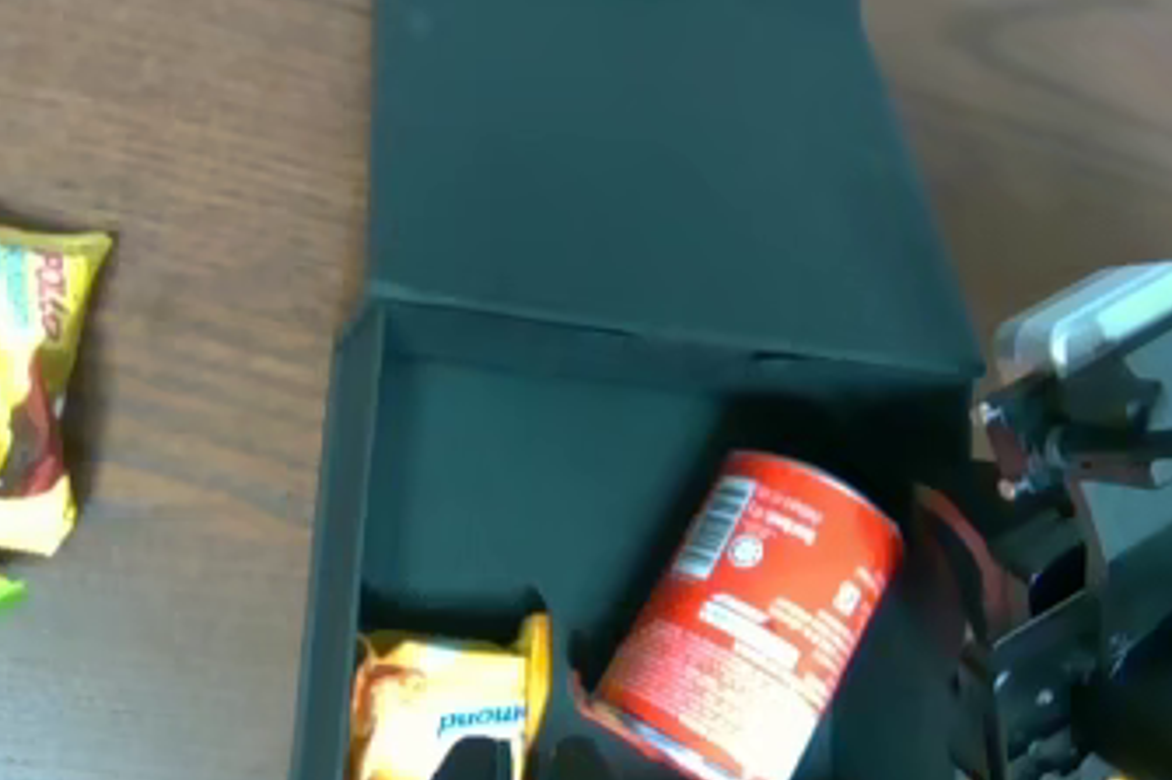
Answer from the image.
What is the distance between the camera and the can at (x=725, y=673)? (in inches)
Close to 14 inches.

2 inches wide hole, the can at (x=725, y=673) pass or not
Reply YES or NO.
NO

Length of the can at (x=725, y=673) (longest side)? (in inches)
I make the can at (x=725, y=673) about 4 inches.

